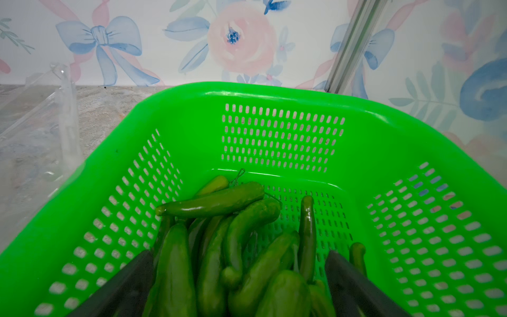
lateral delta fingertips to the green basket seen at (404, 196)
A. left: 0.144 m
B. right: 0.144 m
B.
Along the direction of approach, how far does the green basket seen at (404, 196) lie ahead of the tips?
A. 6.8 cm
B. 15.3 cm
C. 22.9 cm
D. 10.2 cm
A.
